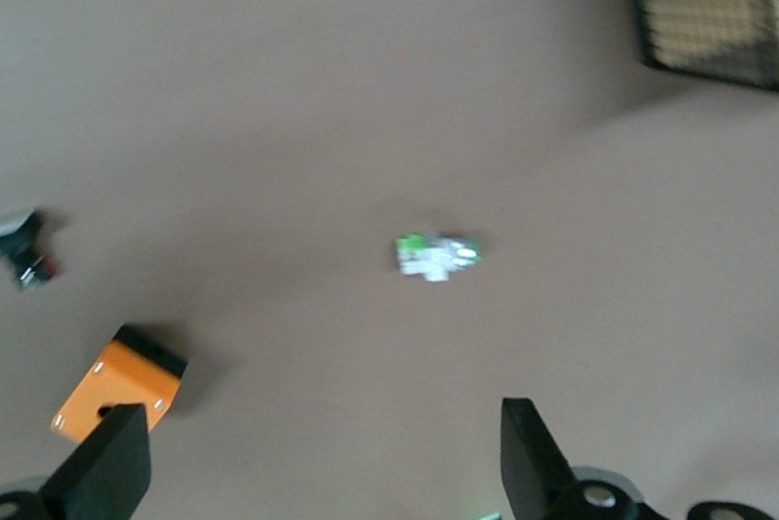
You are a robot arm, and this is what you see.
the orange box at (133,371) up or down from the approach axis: down
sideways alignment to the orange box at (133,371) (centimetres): left: 19
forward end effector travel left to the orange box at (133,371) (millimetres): 328
